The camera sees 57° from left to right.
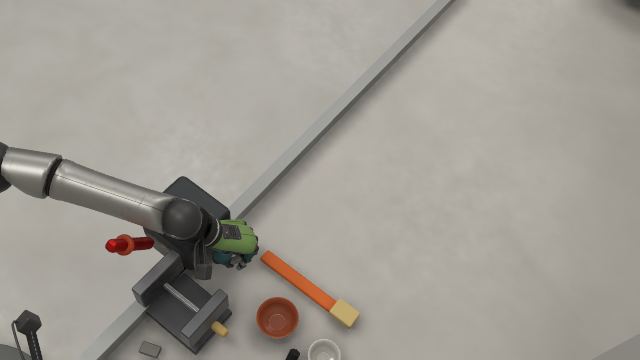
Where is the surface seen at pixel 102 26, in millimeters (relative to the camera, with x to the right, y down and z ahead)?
(-1035, -730, 2782)

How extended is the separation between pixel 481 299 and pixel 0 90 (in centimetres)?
222.8

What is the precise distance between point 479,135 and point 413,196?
0.907 feet

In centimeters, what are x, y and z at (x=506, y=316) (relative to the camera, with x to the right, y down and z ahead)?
(40.7, 29.8, 127.7)

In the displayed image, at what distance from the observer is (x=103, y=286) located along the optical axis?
2.12 meters

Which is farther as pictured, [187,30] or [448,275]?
[187,30]

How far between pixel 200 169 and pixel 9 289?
0.82m

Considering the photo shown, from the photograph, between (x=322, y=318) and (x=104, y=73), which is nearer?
(x=322, y=318)

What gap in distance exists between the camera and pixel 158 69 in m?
2.68

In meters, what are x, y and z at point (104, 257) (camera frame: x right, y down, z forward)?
(-0.801, 0.288, 2.174)

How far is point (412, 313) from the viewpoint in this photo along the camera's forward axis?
1258 millimetres

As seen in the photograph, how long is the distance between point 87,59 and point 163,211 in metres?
1.92

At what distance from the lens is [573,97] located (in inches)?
64.73

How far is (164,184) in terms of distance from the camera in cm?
236.4

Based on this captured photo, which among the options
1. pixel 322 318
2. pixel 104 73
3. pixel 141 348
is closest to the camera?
pixel 141 348

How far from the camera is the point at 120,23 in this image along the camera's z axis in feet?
9.20

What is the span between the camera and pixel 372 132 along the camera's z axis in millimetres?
1506

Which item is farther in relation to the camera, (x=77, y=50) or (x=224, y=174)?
(x=77, y=50)

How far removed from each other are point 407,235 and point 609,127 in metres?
0.69

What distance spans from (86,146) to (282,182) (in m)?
1.35

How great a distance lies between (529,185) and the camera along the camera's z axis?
1468mm

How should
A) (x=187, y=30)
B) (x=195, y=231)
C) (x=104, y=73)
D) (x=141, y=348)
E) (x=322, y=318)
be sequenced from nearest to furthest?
(x=195, y=231) < (x=141, y=348) < (x=322, y=318) < (x=104, y=73) < (x=187, y=30)

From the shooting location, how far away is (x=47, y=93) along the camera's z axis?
8.343 ft
